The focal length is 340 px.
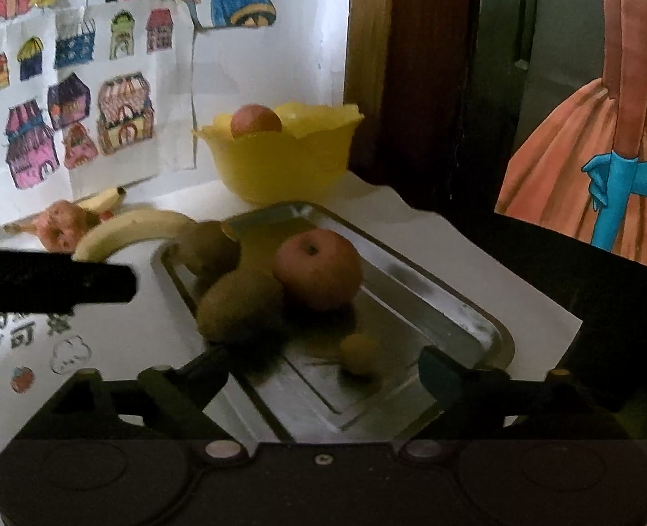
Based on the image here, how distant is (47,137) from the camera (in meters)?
0.307

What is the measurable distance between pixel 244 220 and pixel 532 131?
549 mm

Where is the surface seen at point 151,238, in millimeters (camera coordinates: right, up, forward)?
(-199, 29, 360)

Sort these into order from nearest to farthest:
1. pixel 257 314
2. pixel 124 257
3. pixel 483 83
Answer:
pixel 257 314, pixel 124 257, pixel 483 83

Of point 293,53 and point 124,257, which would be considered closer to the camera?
point 124,257

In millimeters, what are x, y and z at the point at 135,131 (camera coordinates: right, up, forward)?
(-254, 178, 387)

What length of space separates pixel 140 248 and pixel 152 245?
15mm

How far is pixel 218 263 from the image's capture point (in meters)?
0.278

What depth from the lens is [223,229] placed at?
11.46 inches

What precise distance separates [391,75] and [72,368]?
51.5 centimetres

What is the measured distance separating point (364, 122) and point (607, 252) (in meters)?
0.611

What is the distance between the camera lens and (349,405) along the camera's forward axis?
207 millimetres

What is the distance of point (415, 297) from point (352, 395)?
0.391ft

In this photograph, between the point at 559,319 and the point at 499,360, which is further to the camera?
the point at 559,319

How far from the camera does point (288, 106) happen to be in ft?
1.607

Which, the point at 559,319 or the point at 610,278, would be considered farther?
the point at 610,278

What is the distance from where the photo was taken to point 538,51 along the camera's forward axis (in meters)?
0.438

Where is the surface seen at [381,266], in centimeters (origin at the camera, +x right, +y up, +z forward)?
(5.6, -0.3, 32.9)

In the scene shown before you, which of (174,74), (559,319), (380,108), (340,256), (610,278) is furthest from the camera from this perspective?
(610,278)

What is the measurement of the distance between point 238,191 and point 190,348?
0.742ft

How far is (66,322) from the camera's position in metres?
0.248

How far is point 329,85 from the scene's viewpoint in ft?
1.698

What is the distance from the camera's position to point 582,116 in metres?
0.464
